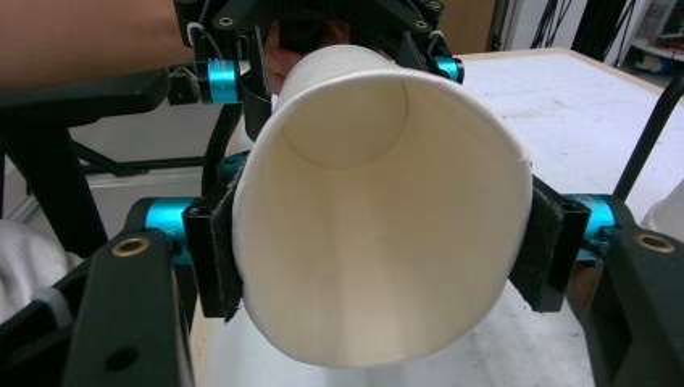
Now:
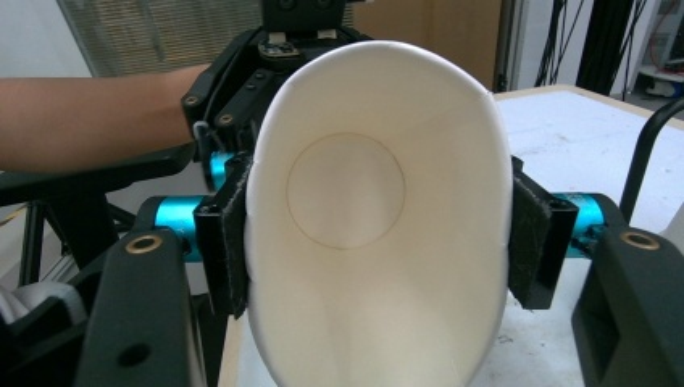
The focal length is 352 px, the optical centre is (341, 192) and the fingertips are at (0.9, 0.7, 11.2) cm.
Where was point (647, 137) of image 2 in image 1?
[661, 112]
